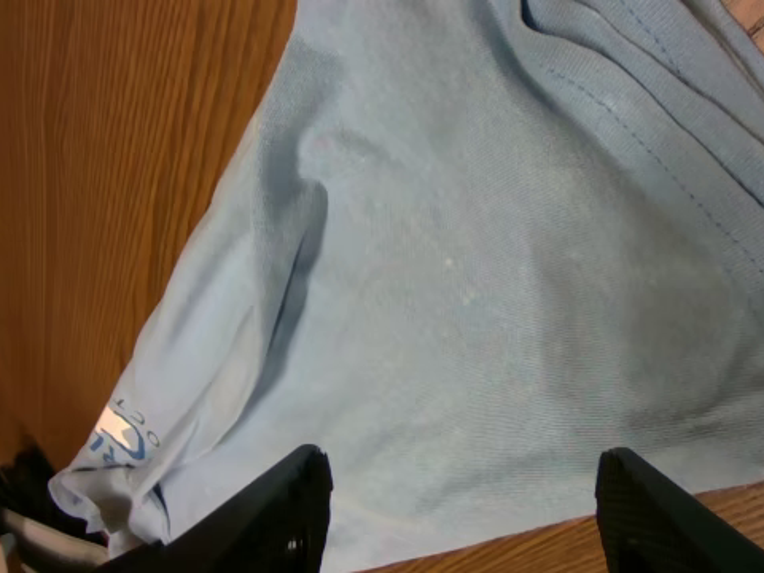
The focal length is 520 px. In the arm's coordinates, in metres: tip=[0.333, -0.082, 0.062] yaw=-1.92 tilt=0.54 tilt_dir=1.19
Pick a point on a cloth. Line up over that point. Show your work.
Cloth: pixel (549, 253)
Where the gripper would land: (589, 320)
Offset right in the picture: about -0.014 m
Offset up in the picture: about 0.018 m
Picture right, in the arm's axes = (cos(yaw), sin(yaw)) = (cos(-1.92), sin(-1.92)) = (-0.342, -0.940)
Picture up, in the arm's axes = (-sin(yaw), cos(yaw)) = (0.940, -0.342)
Move = offset right * picture right + offset up * picture up = -0.014 * (-0.342, -0.940) + 0.018 * (0.940, -0.342) = (0.022, 0.007) m
New position = tip + move = (0.333, -0.082) + (0.022, 0.007) = (0.355, -0.075) m
Distance to move = sqrt(0.022^2 + 0.007^2) = 0.023 m
Lined up before moving (within 0.02 m)? 0.023 >= 0.02, so no
